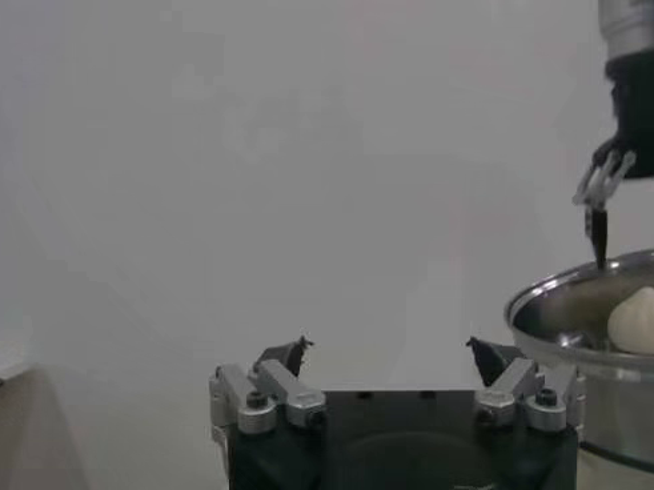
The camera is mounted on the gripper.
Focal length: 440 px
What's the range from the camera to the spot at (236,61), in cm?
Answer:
about 59.3 centimetres
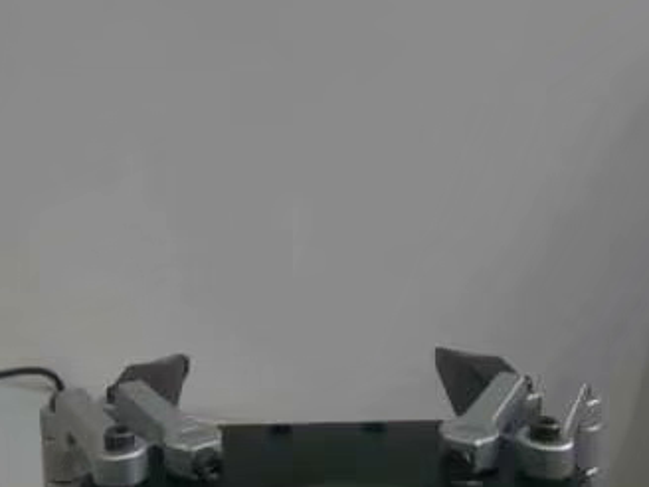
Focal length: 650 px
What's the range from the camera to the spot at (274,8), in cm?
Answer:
about 55.7 centimetres
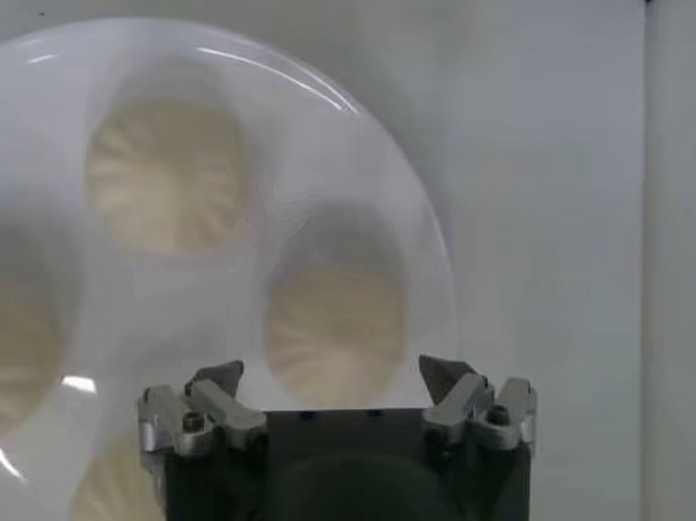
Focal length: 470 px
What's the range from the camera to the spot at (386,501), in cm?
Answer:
about 12.1 centimetres
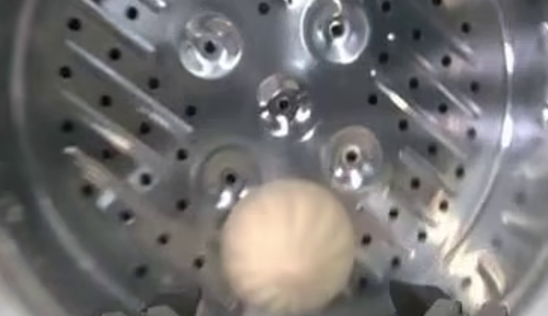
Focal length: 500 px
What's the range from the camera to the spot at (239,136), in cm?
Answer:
about 28.6 centimetres
